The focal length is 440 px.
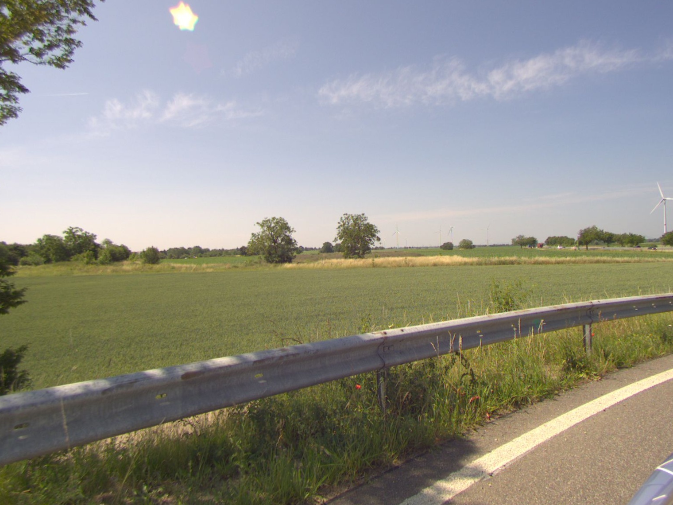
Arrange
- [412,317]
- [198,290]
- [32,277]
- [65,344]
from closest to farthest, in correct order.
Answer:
[65,344]
[412,317]
[198,290]
[32,277]

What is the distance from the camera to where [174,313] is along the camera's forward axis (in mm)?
27467

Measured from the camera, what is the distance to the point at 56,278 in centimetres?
6427

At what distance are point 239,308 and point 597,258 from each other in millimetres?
64239

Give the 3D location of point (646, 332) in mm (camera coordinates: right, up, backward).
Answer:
(5416, -1333, -7928)

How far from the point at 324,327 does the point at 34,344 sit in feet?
42.7

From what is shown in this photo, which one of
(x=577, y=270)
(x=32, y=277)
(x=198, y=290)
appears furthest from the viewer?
(x=32, y=277)

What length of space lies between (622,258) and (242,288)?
205 ft

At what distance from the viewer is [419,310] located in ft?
84.8

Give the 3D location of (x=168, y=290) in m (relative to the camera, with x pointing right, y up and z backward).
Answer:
(-16.39, -3.59, -42.24)

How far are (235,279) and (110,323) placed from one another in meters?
28.1

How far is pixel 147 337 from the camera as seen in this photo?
20.0 metres

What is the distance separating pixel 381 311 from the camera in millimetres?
26099

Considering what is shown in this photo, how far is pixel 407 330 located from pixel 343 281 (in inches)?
1046

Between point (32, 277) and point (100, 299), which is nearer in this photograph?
point (100, 299)

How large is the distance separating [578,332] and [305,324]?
1591cm

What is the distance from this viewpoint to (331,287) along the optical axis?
40736mm

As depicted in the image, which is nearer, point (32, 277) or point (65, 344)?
point (65, 344)

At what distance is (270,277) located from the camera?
52.8 m

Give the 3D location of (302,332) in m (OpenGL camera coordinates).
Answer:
(-1.57, -3.47, -19.90)

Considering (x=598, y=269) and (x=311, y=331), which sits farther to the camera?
(x=598, y=269)

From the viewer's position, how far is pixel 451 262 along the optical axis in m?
72.5

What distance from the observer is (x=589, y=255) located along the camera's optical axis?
7237cm
